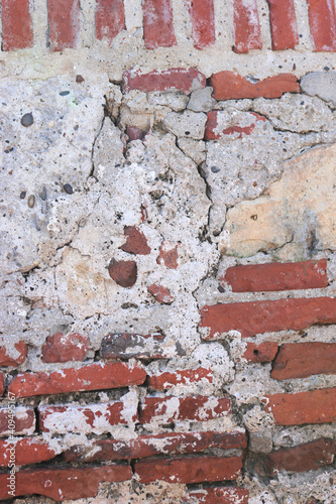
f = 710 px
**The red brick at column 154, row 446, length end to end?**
~0.4 meters

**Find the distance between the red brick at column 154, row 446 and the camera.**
~1.4 meters

